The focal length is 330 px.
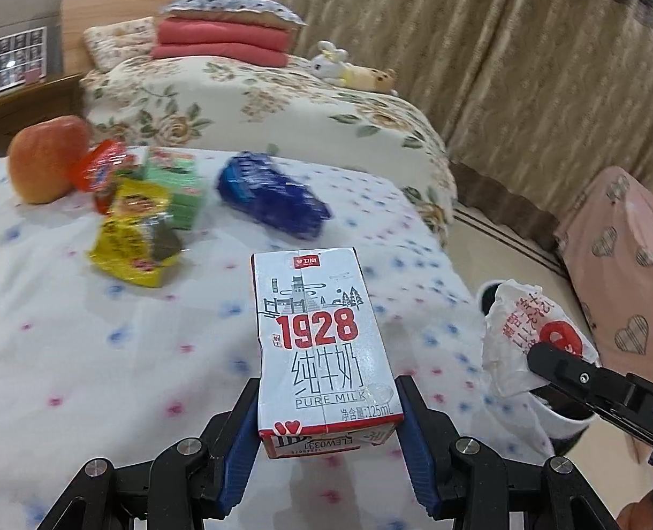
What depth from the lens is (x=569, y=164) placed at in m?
1.60

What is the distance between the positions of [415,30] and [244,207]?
190.5cm

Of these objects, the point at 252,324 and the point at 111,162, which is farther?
the point at 111,162

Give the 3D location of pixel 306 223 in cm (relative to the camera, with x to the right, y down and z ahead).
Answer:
(-1.5, -3.2, 24.9)

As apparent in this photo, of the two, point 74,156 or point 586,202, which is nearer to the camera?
point 74,156

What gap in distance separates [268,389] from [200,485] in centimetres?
4.0

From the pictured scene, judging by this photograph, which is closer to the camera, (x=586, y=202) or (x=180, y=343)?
(x=180, y=343)

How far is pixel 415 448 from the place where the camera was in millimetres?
79

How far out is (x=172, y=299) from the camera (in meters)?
0.18

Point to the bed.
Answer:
[38, 335]

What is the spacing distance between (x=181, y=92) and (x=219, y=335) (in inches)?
40.84

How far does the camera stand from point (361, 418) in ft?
0.30

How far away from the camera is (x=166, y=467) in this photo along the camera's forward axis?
63 millimetres

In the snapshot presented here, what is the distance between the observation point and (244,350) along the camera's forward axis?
16.9 cm

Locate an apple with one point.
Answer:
(48, 158)

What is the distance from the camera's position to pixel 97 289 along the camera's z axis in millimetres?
174

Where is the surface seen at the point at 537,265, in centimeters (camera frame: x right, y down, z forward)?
(125.2, -2.8, 167.7)

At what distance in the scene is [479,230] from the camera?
1.74m

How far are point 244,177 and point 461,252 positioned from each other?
53.66 inches

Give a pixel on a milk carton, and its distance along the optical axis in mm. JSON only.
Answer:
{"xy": [319, 345], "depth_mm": 110}
